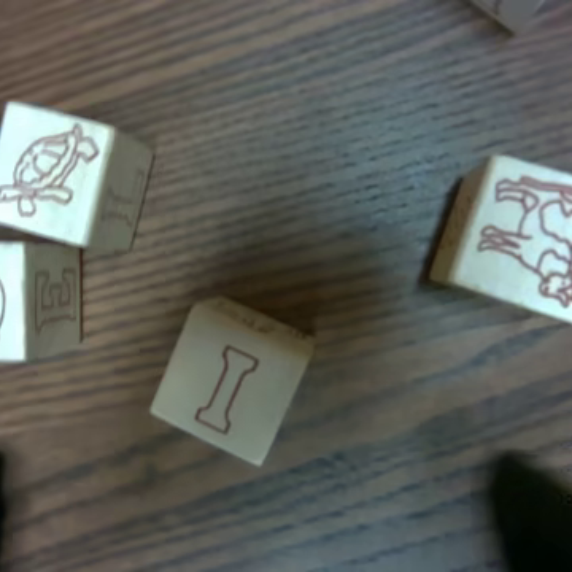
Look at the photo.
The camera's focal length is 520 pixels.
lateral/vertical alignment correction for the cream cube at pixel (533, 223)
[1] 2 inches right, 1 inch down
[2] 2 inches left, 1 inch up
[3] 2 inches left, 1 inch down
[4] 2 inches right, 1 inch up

4

